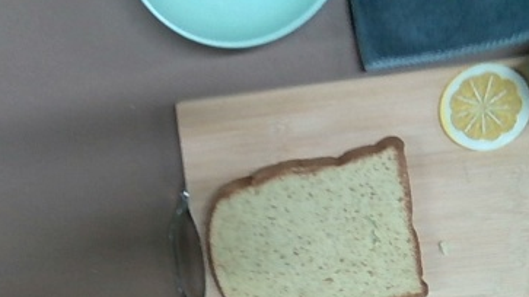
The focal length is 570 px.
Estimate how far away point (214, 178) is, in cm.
40.1
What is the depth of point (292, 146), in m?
0.392
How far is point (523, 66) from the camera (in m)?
0.366
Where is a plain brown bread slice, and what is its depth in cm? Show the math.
Location: (316, 230)
Endpoints: (208, 250), (411, 217)
Apparent size = √((411 − 208)² + (250 − 217)²) = 206 px
Physical size ≈ 14.0 cm
Depth = focal length × physical size / apparent size = 570 × 14.0 / 206 = 38.7 cm
